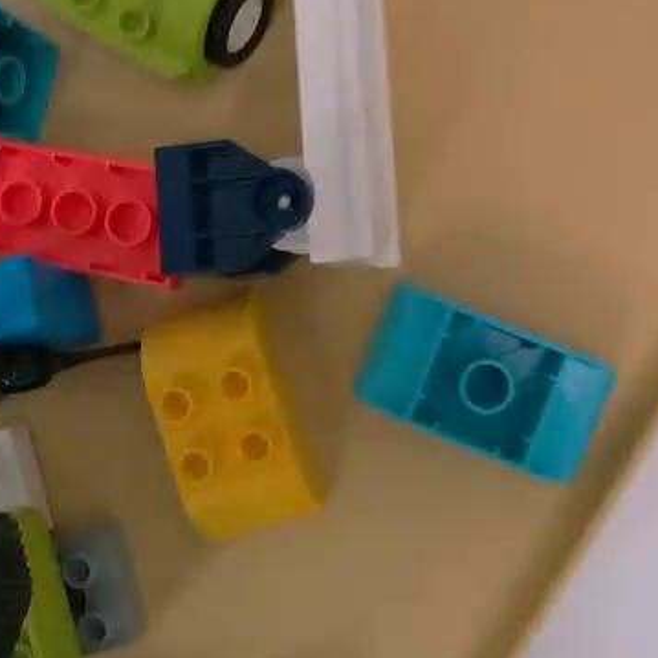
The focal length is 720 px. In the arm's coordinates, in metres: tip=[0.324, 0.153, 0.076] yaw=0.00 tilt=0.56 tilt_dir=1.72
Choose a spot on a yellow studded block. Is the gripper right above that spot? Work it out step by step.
Yellow studded block: pixel (246, 477)
Spot straight below the gripper: (409, 451)
Gap right in the image ≈ -0.040 m
Gap up in the image ≈ -0.004 m
Image right, in the arm's axes = (cos(yaw), sin(yaw)) = (cos(0.00), sin(0.00)) = (1.000, 0.000)
Image up, in the arm's axes = (-sin(yaw), cos(yaw)) = (0.000, 1.000)
Move = gap right × image right + gap up × image up = -0.040 × (1.000, 0.000) + (-0.004) × (0.000, 1.000) = (-0.040, -0.004) m
Goal = tip + move = (0.324, 0.153) + (-0.040, -0.004) = (0.284, 0.149) m
Distance to move = √((-0.040)² + (-0.004)²) = 0.040 m
Lined up (within 0.02 m)? 0.040 ≥ 0.02, so no
